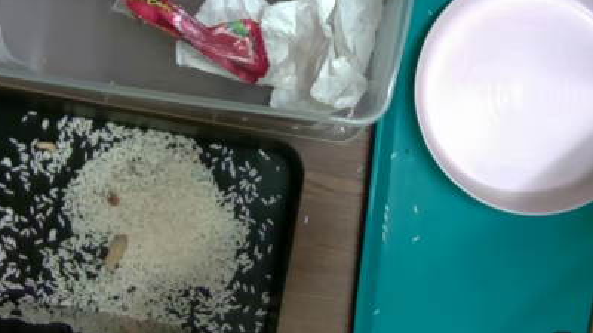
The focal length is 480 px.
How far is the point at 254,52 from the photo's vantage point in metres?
0.349

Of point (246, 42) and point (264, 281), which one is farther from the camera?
point (264, 281)

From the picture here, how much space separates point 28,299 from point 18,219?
0.208ft

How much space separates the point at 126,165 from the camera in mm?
379

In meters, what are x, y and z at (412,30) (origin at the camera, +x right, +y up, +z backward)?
(0.092, 0.108, -0.381)

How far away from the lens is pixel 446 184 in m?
0.379

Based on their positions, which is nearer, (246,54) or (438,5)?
(246,54)

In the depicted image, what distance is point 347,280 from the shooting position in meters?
0.381

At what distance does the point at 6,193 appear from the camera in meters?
0.380

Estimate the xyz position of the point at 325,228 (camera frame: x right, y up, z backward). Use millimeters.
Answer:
(23, -50, -382)

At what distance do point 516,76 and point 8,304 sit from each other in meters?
0.439

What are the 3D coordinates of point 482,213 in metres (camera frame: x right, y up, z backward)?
(0.149, -0.038, -0.379)

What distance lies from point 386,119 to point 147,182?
19.2 centimetres

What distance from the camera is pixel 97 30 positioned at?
383mm

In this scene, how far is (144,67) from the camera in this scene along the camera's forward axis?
0.381m

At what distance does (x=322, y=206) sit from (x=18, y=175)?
0.782 feet

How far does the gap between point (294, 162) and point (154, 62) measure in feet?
0.437

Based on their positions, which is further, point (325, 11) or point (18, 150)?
point (18, 150)

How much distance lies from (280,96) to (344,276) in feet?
0.490

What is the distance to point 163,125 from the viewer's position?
14.95 inches

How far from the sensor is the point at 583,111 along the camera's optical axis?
1.238 ft
